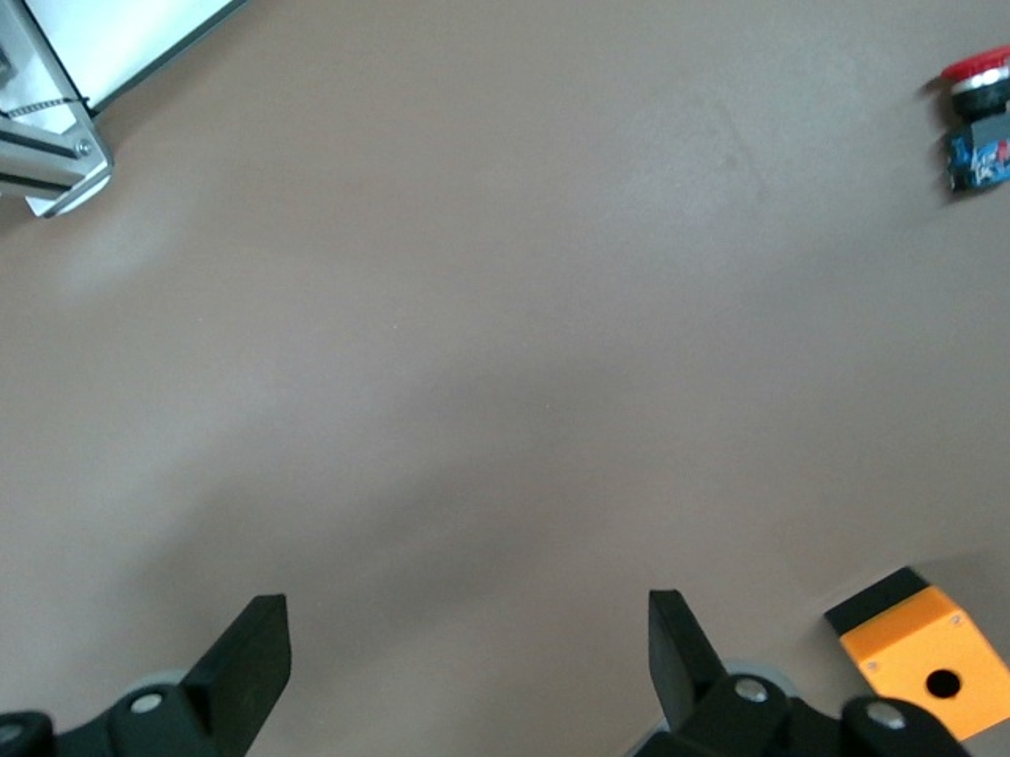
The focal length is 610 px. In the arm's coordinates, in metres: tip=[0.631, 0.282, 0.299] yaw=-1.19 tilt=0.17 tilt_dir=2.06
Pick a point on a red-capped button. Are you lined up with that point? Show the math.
Red-capped button: pixel (983, 67)
Where the gripper would land: (558, 407)
Error right in the picture ≈ 0.257 m
Error up in the picture ≈ 0.218 m
Picture right, in the arm's axes = (cos(yaw), sin(yaw)) = (cos(-1.19), sin(-1.19)) = (0.372, -0.928)
Picture up, in the arm's axes = (-sin(yaw), cos(yaw)) = (0.928, 0.372)
Move = error right · picture right + error up · picture up = 0.257 · (0.372, -0.928) + 0.218 · (0.928, 0.372) = (0.298, -0.157) m
New position = tip + move = (0.631, 0.282) + (0.298, -0.157) = (0.929, 0.125) m
Distance to move = √(0.298² + (-0.157)²) = 0.337 m
Lined up (within 0.02 m)? 0.337 ≥ 0.02, so no
